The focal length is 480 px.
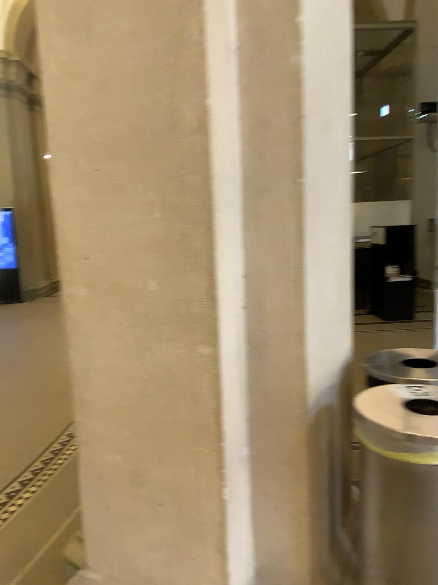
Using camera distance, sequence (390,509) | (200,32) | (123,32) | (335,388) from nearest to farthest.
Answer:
(200,32)
(123,32)
(390,509)
(335,388)

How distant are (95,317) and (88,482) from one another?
55 centimetres

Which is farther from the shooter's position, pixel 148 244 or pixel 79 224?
pixel 79 224

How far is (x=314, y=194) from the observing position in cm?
136

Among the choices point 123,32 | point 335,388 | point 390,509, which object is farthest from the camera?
point 335,388

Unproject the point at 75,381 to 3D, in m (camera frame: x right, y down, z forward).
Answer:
(-0.45, 0.28, 1.51)

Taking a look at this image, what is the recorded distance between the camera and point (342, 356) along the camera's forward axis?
66.1 inches

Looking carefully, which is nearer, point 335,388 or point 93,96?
point 93,96

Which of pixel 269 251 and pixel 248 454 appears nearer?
pixel 269 251

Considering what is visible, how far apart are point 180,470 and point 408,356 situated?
3.04ft

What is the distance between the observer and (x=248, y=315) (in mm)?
1406

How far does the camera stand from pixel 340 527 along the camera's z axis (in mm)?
1711

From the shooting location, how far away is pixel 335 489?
1.67m

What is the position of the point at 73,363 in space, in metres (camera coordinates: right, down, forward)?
(-0.45, 0.22, 1.49)

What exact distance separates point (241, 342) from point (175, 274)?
0.95 ft

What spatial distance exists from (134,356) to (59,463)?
1861 mm

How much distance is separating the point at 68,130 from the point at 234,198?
0.52 meters

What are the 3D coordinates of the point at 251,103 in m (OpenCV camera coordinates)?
(0.08, -0.51, 1.31)

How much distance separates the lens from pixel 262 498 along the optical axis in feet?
4.83

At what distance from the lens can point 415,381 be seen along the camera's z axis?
1596 mm

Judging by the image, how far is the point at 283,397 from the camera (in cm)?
140

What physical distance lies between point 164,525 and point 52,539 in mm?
1061

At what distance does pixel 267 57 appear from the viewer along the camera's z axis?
49.9 inches
